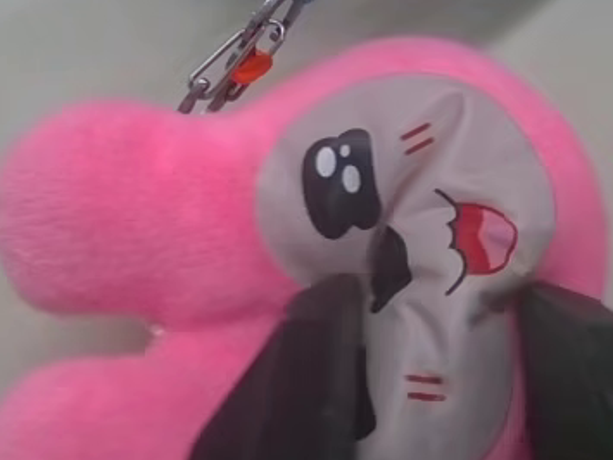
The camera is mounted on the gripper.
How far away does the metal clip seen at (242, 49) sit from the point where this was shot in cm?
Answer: 12.6 centimetres
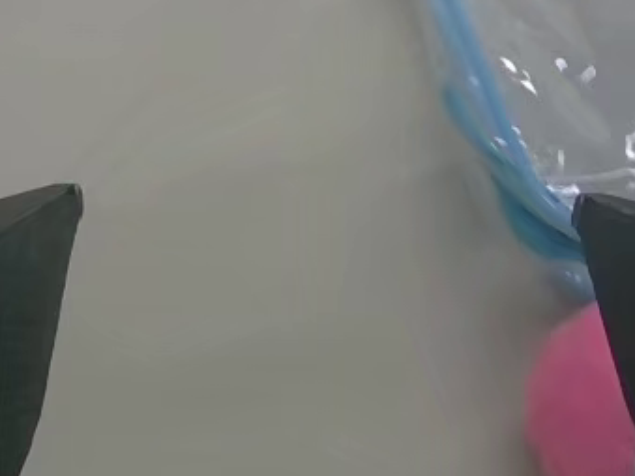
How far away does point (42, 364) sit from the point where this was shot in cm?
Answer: 8.5 centimetres
